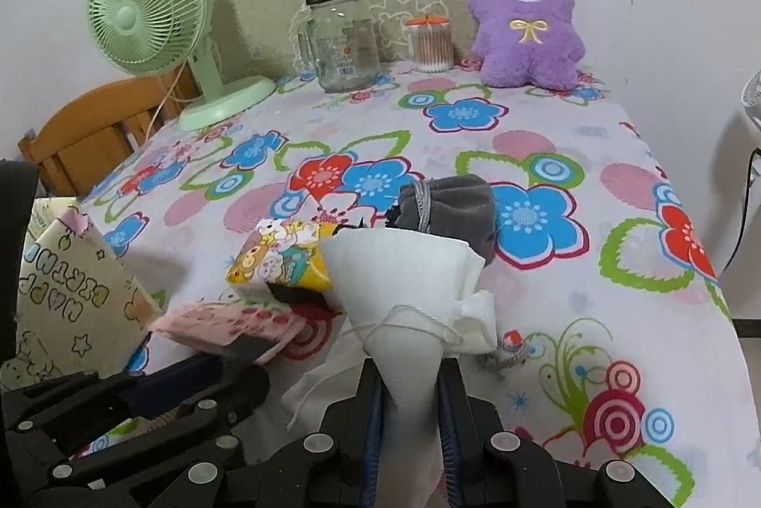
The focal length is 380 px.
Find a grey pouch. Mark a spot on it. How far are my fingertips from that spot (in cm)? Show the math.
Where the fingertips would meet: at (411, 379), depth: about 12.9 cm
Grey pouch: at (457, 206), depth: about 18.6 cm
Forward = object depth - fingertip depth = 18.6 - 12.9 = 5.7 cm
Right of the fingertips: about 2.4 cm
Down from the fingertips: about -7.1 cm
Total distance = sqrt(forward^2 + right^2 + down^2) = sqrt(5.7^2 + 2.4^2 + (-7.1)^2) = 9.4 cm
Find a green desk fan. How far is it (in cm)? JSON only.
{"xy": [139, 38], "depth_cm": 31.9}
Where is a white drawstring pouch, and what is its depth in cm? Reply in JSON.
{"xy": [413, 305], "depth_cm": 11.3}
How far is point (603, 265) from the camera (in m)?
0.19
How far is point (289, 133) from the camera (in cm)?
37.1
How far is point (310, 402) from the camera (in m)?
0.12
